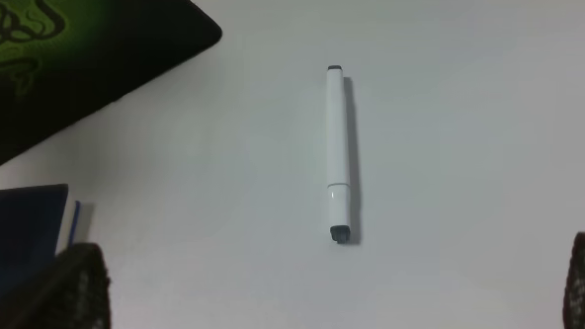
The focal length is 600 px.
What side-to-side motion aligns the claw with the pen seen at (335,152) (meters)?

0.021 m to the right

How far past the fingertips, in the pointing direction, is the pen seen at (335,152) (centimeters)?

29.6 cm

